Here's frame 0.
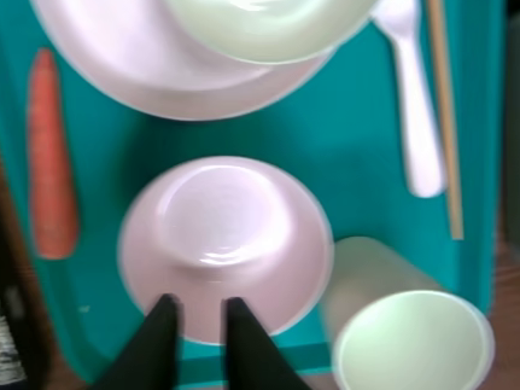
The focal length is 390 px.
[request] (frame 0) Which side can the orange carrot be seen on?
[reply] left
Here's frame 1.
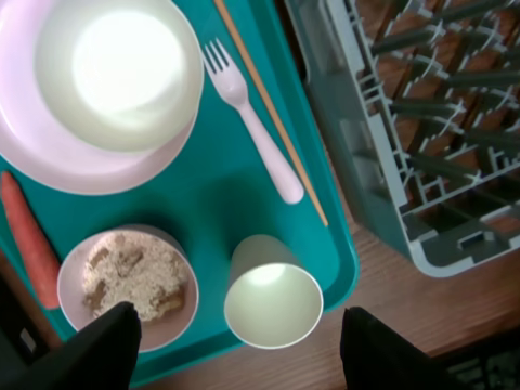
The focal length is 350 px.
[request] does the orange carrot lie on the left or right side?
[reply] left
